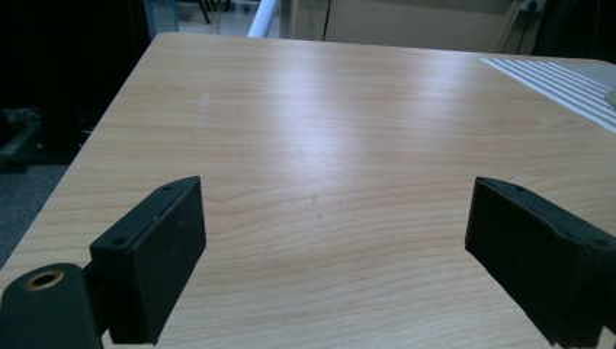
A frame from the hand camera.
From the camera, how far is the spot at [221, 237] (centimeters)?
=> 16.7 centimetres
What's the range from the camera to the spot at [513, 29] (centimeters)?
=> 165.9 centimetres
How far is the spot at [531, 278] from me, looking through this camera (centimeters)?
=> 7.2 centimetres
Is the spot at [300, 98] out past 70 centimetres from the camera? (yes/no)
=> no
Camera distance of the spot at [407, 167] (centimeters)?
=> 23.8 centimetres
Looking at this photo, is the spot at [259, 279] or the spot at [217, 108] farther from where the picture was taken?
=> the spot at [217, 108]
Based on this photo, what's the distance between the spot at [513, 29] and the spot at [407, 167] (centimeters)?
=> 190.6 centimetres
